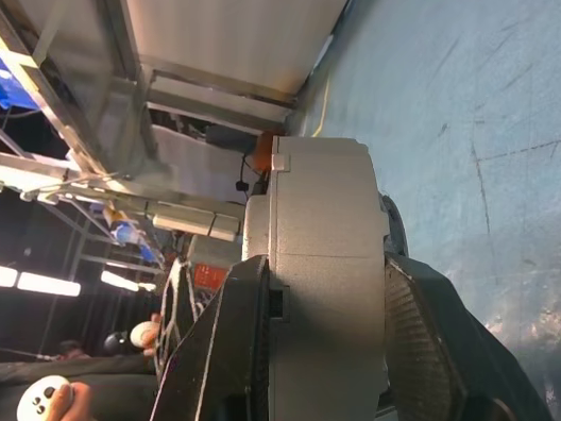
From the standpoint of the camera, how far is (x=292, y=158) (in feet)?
0.361

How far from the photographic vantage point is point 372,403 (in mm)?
95

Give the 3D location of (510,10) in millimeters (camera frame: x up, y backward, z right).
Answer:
(116, -244, 133)

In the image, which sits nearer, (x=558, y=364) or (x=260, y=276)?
(x=260, y=276)

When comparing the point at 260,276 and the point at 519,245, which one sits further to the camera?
the point at 519,245

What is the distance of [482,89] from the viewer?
0.825 feet

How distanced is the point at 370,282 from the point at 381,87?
472 mm

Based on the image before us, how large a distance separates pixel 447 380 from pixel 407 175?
27.7cm

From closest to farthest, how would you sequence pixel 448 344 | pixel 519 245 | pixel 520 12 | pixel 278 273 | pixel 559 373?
pixel 448 344 → pixel 278 273 → pixel 559 373 → pixel 519 245 → pixel 520 12

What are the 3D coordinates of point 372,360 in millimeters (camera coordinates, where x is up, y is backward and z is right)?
(-33, -91, 20)

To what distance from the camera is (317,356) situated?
90mm

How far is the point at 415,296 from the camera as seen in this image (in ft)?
0.246

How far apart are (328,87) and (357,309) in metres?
0.831

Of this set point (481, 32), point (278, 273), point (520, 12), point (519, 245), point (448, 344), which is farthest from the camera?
point (481, 32)

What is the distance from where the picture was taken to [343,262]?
0.296 ft

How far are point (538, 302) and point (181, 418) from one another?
0.170 meters

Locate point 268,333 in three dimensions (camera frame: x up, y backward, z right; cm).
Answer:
(-2.4, -8.2, -0.2)

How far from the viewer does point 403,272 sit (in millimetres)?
82

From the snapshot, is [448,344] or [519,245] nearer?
[448,344]

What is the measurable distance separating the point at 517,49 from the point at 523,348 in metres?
0.157

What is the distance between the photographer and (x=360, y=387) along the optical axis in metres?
0.093

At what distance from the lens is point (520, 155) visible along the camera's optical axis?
0.208 m

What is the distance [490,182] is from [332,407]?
0.577 feet
